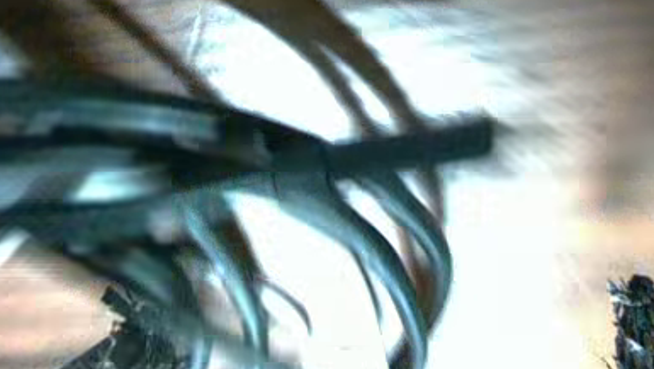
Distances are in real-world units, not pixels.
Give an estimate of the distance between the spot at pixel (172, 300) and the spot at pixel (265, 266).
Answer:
About 0.9 in.
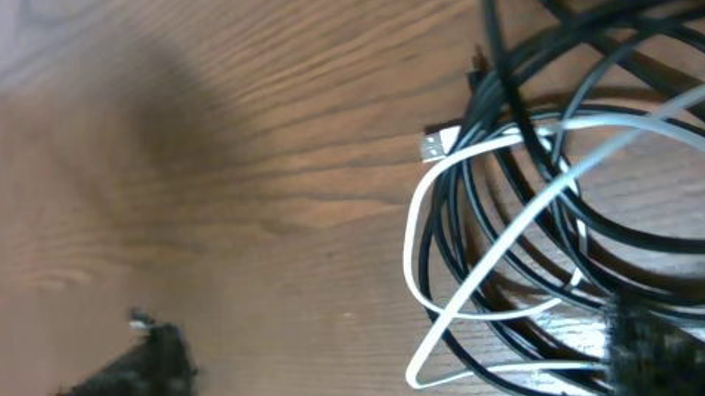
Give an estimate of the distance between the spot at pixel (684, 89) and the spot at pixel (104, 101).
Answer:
About 15.5 in.
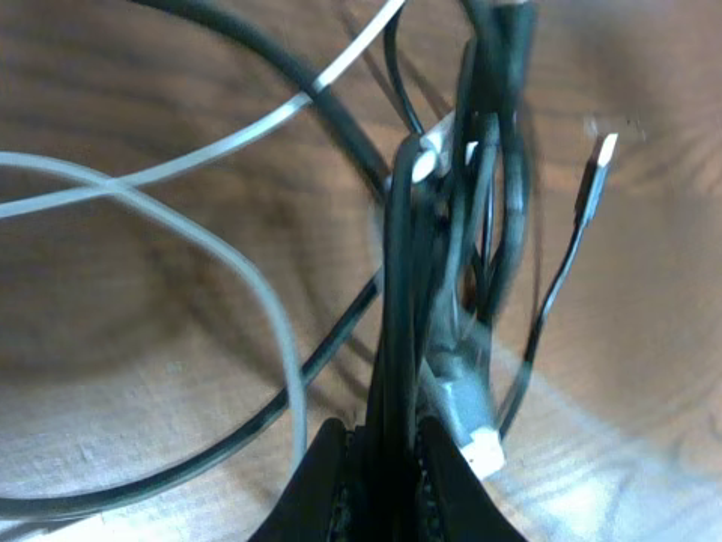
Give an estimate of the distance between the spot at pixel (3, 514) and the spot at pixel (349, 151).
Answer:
About 6.3 in.
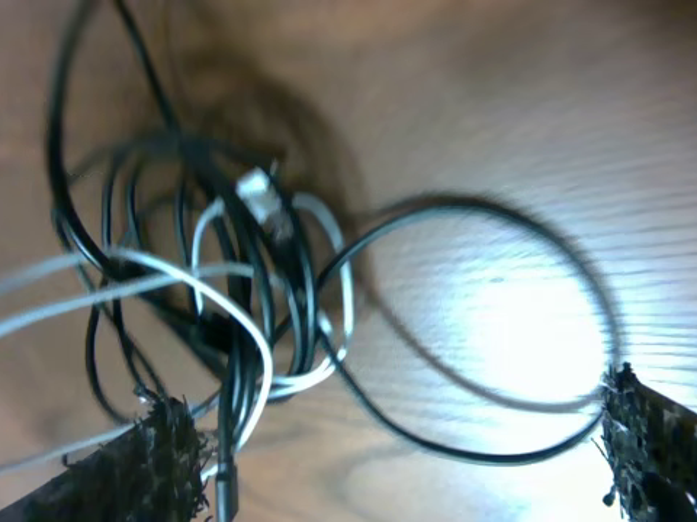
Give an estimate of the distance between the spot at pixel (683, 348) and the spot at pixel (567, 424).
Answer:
About 2.2 in.
